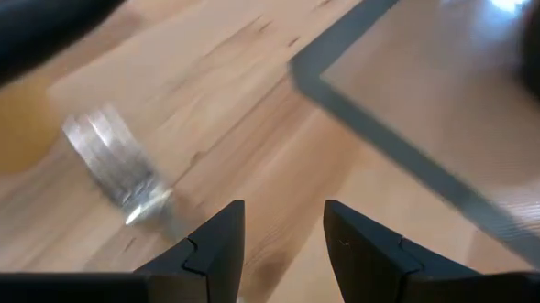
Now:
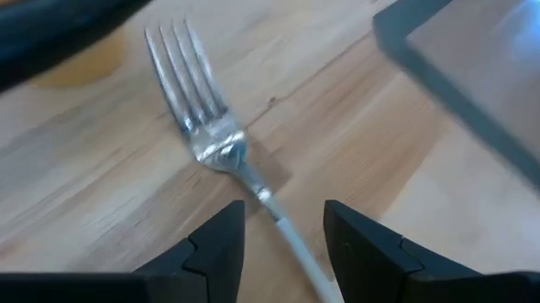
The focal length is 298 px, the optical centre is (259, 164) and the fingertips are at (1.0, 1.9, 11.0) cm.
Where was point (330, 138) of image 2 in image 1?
[251, 182]
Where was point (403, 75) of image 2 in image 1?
[320, 112]
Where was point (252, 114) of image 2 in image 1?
[177, 173]
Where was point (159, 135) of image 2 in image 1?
[91, 207]
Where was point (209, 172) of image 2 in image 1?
[139, 233]
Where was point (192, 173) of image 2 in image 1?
[123, 236]
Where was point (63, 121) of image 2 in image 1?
[0, 207]
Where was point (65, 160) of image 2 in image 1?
[5, 242]
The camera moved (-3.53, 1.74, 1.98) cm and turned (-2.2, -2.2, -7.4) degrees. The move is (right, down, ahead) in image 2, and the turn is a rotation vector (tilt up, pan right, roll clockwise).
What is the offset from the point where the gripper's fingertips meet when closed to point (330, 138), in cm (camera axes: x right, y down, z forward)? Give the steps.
Match in image 1: (251, 182)
Lens distortion: small
Corrected for the turn = (251, 182) rotated by (2.2, 2.2, 7.4) degrees = (261, 170)
Shift in x = 261 - 330 = -69 px
Pixels from centre = 261 - 259 = 2 px
Depth = (focal length * move right - pixels from centre * move ahead) / shift = (298 * (-3.53) - 2 * 1.98) / (-69) = (-1051.94 - 3.96) / (-69) = -1055.9 / (-69) = 15.3 cm
Right of the camera = (x - centre x) * depth / focal length = (330 - 259) * 15.3 / 298 = 3.6 cm
Down from the camera = (y - centre y) * depth / focal length = (138 - 164) * 15.3 / 298 = -1.3 cm
Offset = (right, down, depth) - fingertips = (3.6, -1.3, 15.3) - (1.0, 1.9, 11.0) = (2.6, -3.2, 4.3) cm
Between the fingers? no
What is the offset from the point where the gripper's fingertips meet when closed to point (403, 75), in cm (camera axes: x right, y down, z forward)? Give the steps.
Match in image 1: (320, 112)
Lens distortion: small
Corrected for the turn = (320, 112) rotated by (2.2, 2.2, 7.4) degrees = (340, 109)
Shift in x = 340 - 403 = -63 px
Pixels from centre = 340 - 259 = 81 px
Depth = (focal length * move right - pixels from centre * move ahead) / shift = (298 * (-3.53) - 81 * 1.98) / (-63) = (-1051.94 - 160.38) / (-63) = -1212.32 / (-63) = 19.2 cm
Right of the camera = (x - centre x) * depth / focal length = (403 - 259) * 19.2 / 298 = 9.3 cm
Down from the camera = (y - centre y) * depth / focal length = (75 - 164) * 19.2 / 298 = -5.7 cm
Offset = (right, down, depth) - fingertips = (9.3, -5.7, 19.2) - (1.0, 1.9, 11.0) = (8.3, -7.6, 8.2) cm
Between the fingers? no
